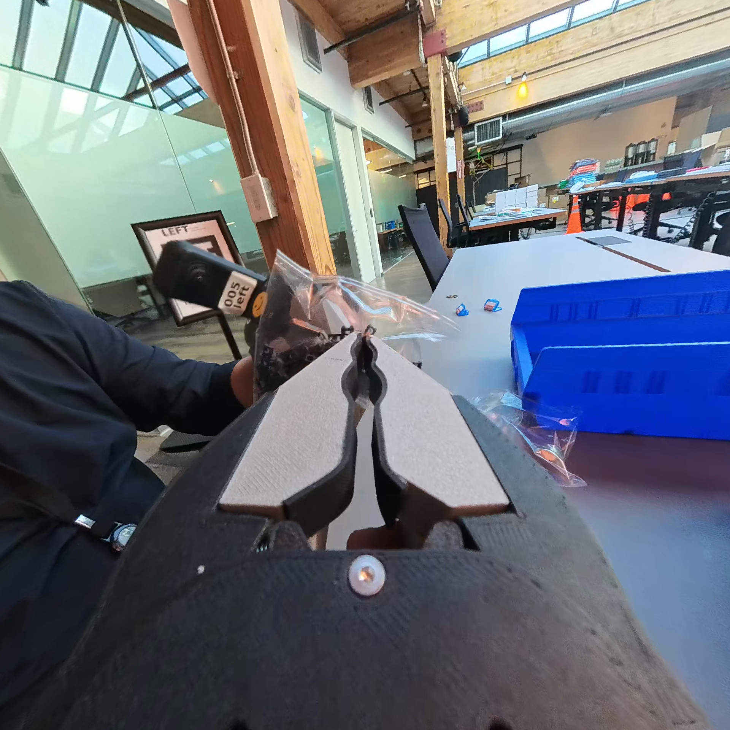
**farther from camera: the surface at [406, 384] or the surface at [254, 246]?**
The surface at [254, 246].

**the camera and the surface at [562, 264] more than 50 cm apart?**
Yes.

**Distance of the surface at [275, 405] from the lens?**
9.1 cm.

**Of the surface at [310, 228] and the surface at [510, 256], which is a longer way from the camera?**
The surface at [510, 256].

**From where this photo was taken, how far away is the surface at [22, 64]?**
142.9 cm.

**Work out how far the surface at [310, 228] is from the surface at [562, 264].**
84.2 cm.

